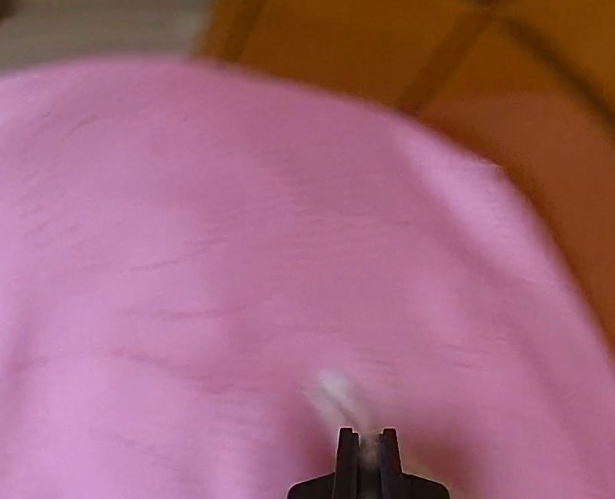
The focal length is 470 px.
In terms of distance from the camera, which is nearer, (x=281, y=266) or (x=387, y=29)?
(x=281, y=266)

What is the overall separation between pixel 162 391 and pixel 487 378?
177 millimetres

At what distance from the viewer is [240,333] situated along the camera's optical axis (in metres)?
0.197

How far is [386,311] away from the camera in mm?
241

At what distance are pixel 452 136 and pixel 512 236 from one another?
0.149 m

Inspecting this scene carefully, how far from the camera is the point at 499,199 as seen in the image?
0.371m

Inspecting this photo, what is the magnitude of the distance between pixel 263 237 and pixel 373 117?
189 millimetres

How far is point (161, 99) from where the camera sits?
25.7cm

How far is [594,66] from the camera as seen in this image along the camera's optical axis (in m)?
0.327

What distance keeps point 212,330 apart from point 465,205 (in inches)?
9.23

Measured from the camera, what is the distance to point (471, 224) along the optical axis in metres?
0.338

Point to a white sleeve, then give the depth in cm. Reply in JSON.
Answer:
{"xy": [335, 392], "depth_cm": 19.6}

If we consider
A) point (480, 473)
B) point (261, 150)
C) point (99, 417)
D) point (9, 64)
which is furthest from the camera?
point (9, 64)

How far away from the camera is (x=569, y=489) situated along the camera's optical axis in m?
0.221

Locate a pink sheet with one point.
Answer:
[64,316]

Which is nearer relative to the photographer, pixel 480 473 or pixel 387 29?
pixel 480 473

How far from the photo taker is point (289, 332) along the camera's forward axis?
208mm

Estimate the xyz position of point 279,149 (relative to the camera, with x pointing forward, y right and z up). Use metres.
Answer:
(0.278, -0.017, 0.060)

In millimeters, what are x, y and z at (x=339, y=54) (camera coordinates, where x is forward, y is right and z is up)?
(548, 33, 245)
